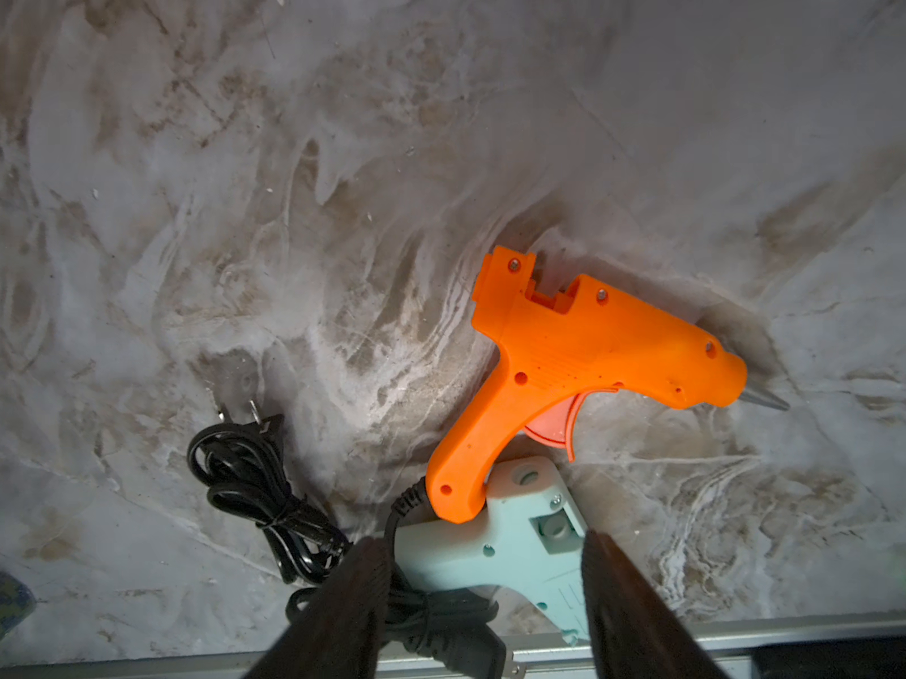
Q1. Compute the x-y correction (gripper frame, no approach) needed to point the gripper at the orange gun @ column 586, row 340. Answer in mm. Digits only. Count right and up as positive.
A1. (+34, +27)

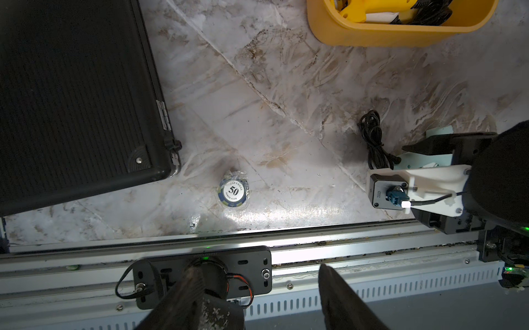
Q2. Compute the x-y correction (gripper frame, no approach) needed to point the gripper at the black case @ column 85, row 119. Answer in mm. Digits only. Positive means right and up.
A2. (-175, +48)

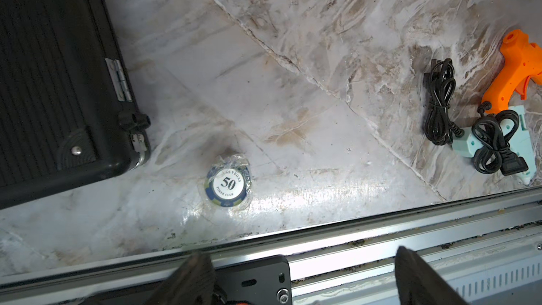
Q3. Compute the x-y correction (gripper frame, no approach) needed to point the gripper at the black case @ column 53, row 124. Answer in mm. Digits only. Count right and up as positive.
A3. (-170, +14)

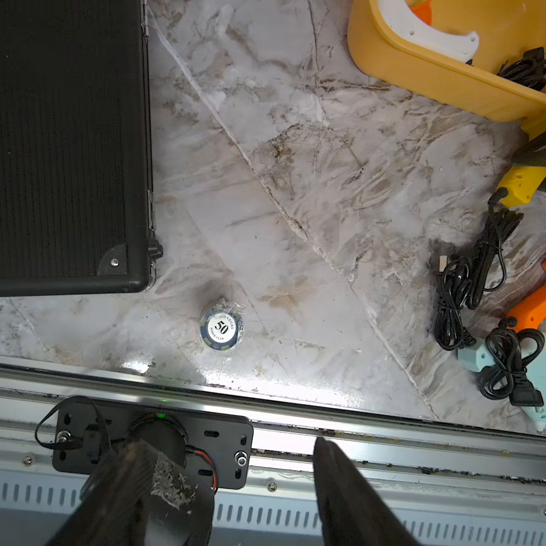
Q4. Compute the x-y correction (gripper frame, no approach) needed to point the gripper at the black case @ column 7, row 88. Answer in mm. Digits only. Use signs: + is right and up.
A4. (-172, +108)

